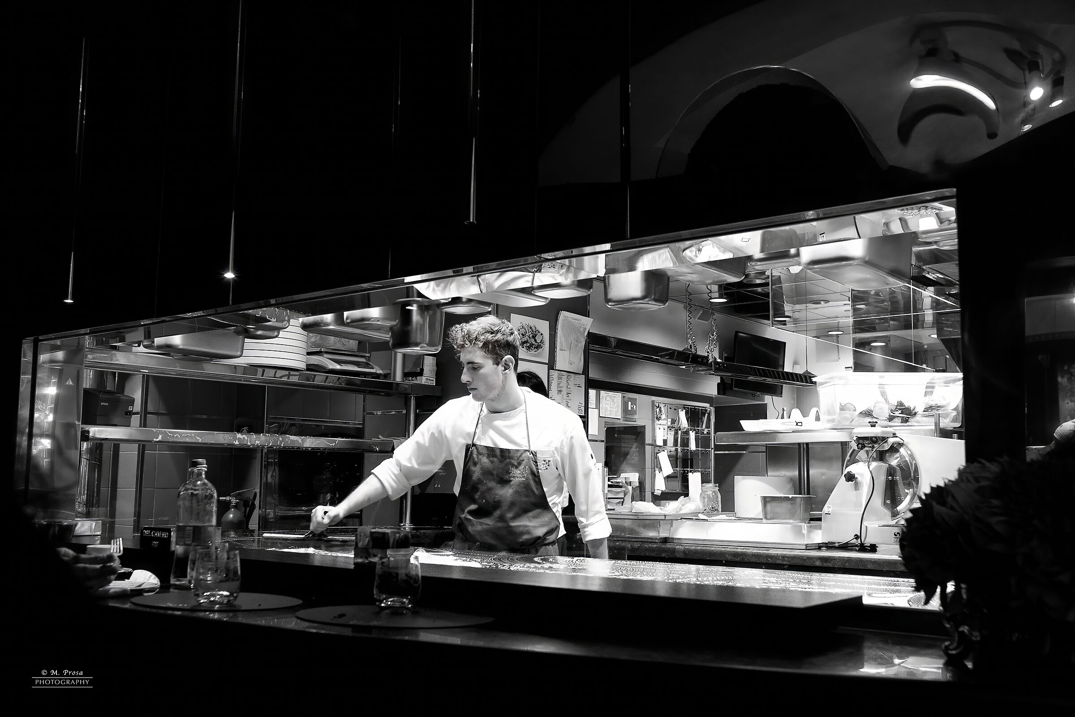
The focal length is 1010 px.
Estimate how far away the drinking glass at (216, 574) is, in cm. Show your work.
Edges: (216, 543), (216, 607)
Physical span ≈ 12.1 cm
Apparent span = 607 - 543 = 64 px
Distance from the camera = focal length * physical span / apparent span = 1010 * 12.1 / 64 = 191.0 cm
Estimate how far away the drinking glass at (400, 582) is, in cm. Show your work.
Edges: (397, 548), (397, 607)
Physical span ≈ 11.0 cm
Apparent span = 607 - 548 = 59 px
Distance from the camera = focal length * physical span / apparent span = 1010 * 11.0 / 59 = 188.3 cm
